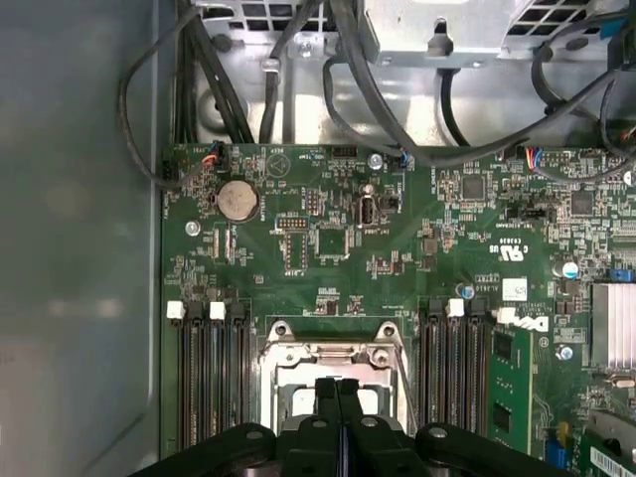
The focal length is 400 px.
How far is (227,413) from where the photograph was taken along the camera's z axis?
0.203m

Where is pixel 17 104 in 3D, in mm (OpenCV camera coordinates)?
(-83, -38, 109)

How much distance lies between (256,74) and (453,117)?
111 millimetres

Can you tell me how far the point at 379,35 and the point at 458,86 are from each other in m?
0.115

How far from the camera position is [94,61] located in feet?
0.479

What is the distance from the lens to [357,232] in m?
0.205

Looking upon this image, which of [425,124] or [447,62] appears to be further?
[425,124]

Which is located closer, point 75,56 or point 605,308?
point 75,56

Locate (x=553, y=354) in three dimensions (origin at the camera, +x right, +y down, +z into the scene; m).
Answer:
(0.125, 0.059, 0.205)

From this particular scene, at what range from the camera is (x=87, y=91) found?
142 mm

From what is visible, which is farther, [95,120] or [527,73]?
[527,73]

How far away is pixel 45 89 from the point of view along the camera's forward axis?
12.0 cm

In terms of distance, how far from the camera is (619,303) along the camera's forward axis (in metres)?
0.194

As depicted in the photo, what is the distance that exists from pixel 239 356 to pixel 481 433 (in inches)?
5.09

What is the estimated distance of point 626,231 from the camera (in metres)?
0.206

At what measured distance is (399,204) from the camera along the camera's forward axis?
0.205m

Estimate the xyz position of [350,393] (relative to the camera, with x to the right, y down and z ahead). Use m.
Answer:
(0.012, 0.053, 0.138)

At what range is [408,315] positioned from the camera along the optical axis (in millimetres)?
205

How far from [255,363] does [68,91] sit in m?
0.144

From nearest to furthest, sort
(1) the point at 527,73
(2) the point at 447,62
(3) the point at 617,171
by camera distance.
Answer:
(2) the point at 447,62
(3) the point at 617,171
(1) the point at 527,73

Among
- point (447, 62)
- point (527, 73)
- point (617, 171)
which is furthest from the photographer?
point (527, 73)

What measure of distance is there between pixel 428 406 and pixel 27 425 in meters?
0.171

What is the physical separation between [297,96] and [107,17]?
98 mm
